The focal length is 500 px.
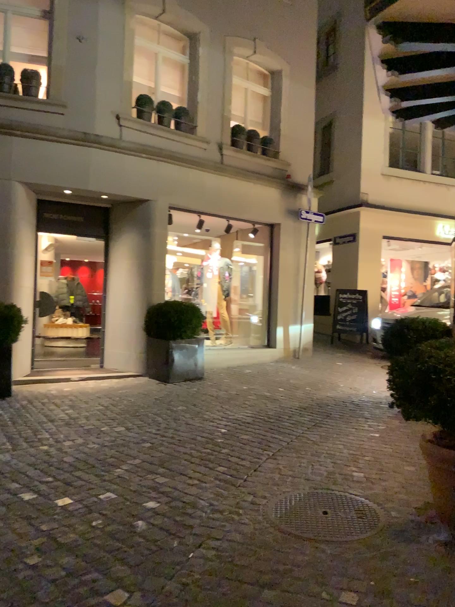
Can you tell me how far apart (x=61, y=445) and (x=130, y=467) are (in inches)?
29.4

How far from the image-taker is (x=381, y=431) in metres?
4.52

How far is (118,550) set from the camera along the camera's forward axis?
250 centimetres

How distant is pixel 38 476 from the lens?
3377 millimetres

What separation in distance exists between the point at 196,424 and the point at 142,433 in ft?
1.87

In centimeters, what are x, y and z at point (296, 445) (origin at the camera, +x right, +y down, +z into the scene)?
(57, 123, 415)

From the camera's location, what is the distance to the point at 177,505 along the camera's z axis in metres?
3.01

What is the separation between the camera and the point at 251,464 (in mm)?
3707

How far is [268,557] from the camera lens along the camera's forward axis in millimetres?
2463

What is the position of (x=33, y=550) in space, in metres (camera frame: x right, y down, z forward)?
(-0.95, 1.24, 2.47)

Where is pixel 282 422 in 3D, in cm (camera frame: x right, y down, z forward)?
(53, 120, 484)

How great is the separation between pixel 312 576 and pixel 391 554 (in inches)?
18.4

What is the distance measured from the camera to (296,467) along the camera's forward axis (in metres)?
3.67

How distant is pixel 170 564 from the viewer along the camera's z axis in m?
2.39

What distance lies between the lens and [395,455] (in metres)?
3.93
